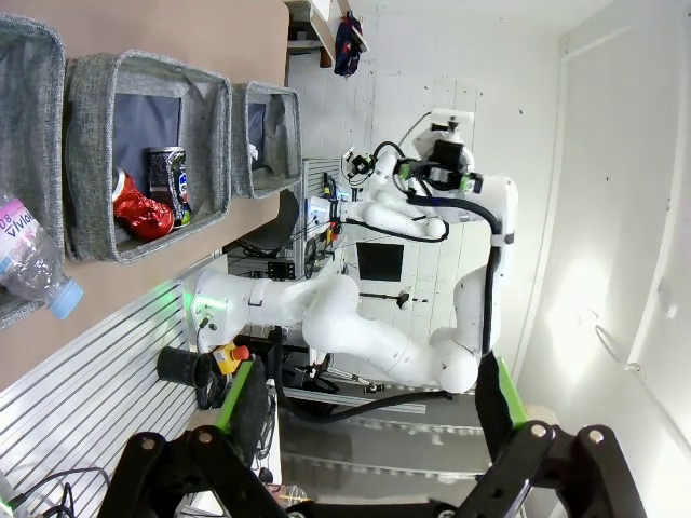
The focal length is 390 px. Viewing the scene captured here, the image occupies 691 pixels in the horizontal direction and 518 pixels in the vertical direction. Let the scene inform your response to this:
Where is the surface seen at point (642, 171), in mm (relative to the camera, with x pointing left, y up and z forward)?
(-1882, 603, 1955)

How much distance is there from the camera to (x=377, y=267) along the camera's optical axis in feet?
10.403

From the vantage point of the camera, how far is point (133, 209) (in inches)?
16.07

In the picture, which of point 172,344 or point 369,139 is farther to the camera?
point 369,139

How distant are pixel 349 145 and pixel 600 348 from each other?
2750mm

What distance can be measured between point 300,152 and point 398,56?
285.4cm

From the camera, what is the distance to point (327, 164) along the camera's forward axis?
2.438 m

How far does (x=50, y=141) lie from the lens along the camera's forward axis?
235 millimetres

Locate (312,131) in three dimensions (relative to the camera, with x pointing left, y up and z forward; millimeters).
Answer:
(340, 1248, 3494)

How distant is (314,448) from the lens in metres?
3.372

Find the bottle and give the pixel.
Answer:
(27,263)

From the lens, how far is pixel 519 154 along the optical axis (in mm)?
3364

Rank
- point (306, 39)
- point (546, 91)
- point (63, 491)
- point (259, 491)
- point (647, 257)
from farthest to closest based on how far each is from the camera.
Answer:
point (546, 91) → point (306, 39) → point (647, 257) → point (63, 491) → point (259, 491)

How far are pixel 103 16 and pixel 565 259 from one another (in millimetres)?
3623

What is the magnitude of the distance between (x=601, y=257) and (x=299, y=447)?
306.2 cm

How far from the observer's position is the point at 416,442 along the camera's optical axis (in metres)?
3.520

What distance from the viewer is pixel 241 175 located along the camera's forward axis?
0.670 m

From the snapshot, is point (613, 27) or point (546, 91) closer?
point (613, 27)
